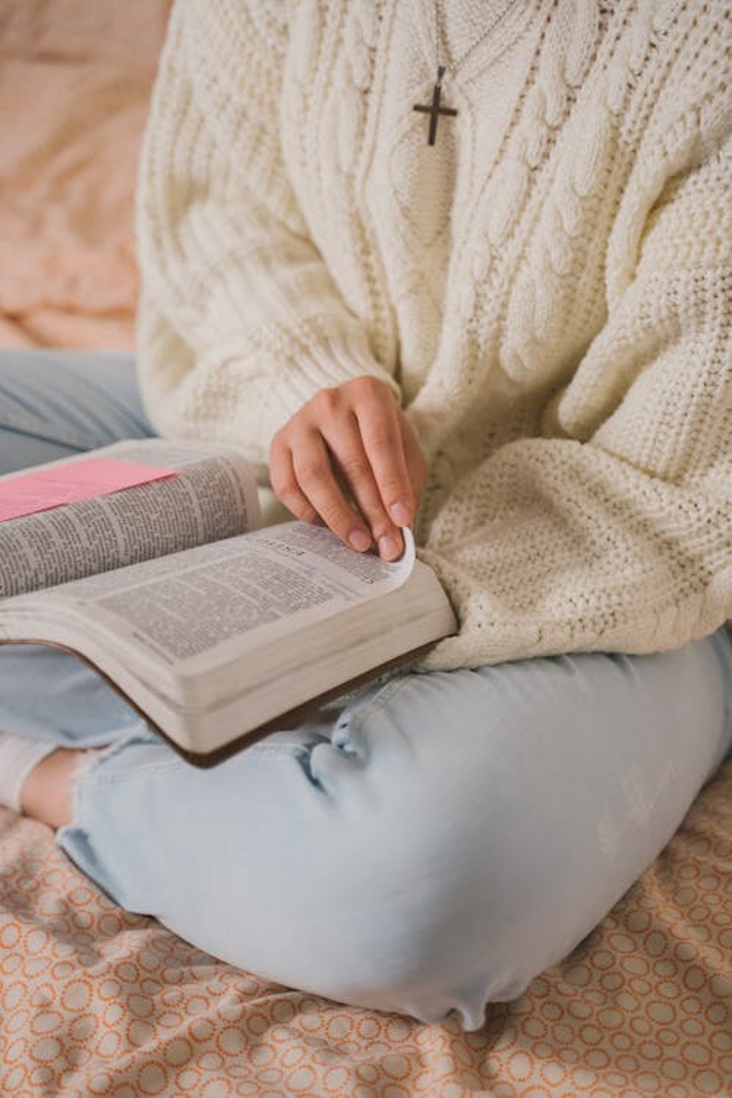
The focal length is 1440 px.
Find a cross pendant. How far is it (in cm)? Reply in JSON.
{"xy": [435, 109], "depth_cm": 88.2}
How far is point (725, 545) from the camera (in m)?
0.81
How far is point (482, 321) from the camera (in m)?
0.89
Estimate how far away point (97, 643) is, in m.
0.68
